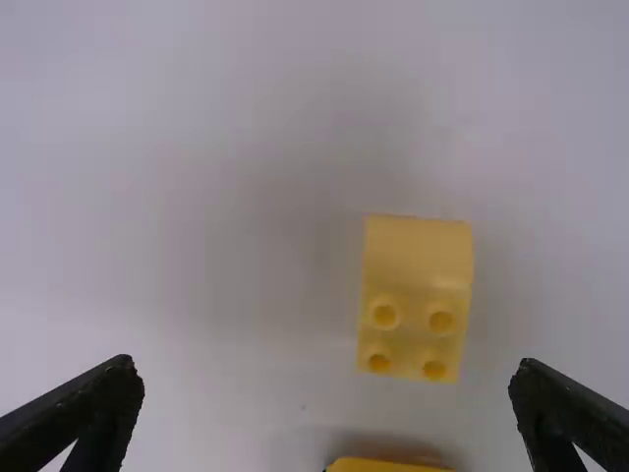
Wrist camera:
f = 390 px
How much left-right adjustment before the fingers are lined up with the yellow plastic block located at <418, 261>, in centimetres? 2.5 centimetres right to line up with the yellow plastic block located at <418, 261>.
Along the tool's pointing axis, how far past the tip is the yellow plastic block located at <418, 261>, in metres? The yellow plastic block located at <418, 261>: 0.021 metres.
